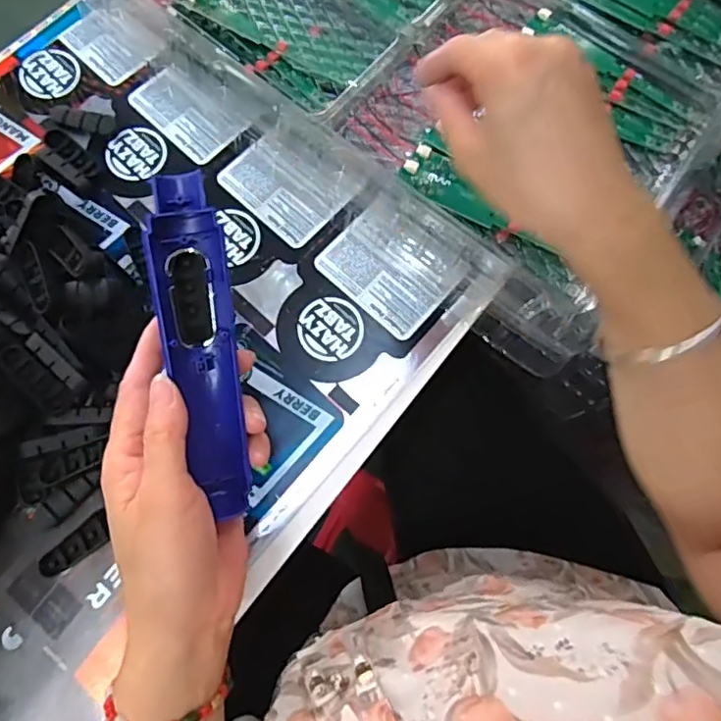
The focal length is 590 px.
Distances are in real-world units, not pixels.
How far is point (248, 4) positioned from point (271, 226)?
170mm

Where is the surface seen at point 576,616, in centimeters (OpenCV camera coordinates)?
(8.3, 9.7, 25.4)

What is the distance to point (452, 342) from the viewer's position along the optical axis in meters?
0.396

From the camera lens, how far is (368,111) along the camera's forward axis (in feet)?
1.271

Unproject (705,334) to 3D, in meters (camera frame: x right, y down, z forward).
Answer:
(0.156, -0.015, 0.280)

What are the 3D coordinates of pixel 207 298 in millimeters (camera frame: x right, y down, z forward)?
(-82, -34, 306)

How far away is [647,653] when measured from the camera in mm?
228

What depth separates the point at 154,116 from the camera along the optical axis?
1.339ft

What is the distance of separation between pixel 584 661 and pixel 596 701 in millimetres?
13

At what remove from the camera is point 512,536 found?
2.136 feet

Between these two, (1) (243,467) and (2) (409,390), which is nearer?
(1) (243,467)

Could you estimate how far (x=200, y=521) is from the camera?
0.900 ft

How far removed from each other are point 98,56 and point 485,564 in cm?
47.8

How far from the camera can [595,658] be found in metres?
0.234

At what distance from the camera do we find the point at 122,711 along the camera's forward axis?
0.912 feet

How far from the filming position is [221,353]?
0.306 metres

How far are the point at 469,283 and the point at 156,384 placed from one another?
20.8 cm

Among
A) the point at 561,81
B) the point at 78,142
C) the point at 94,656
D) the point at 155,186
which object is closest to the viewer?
the point at 561,81

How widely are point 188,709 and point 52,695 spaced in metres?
0.104

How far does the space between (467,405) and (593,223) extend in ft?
1.336

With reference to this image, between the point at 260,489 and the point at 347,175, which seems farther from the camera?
the point at 347,175

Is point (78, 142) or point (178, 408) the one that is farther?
point (78, 142)

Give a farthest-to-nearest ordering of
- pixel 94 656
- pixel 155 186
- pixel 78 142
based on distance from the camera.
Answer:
pixel 78 142 → pixel 94 656 → pixel 155 186
